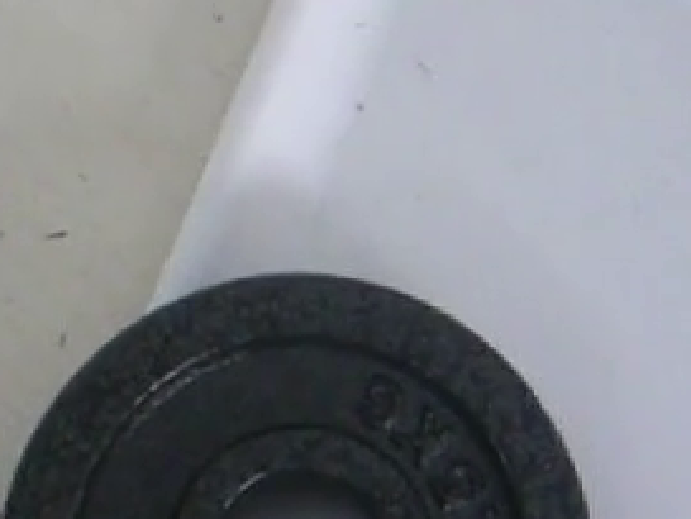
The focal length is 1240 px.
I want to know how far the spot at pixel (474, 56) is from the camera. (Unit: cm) 23.3 cm.
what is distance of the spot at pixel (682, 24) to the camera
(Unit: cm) 23.3 cm.
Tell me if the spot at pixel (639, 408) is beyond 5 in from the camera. Yes.
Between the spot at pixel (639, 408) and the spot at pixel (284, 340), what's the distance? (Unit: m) 0.062 m.
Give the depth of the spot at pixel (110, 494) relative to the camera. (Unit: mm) 190 mm.
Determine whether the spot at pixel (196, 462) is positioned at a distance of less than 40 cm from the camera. Yes.
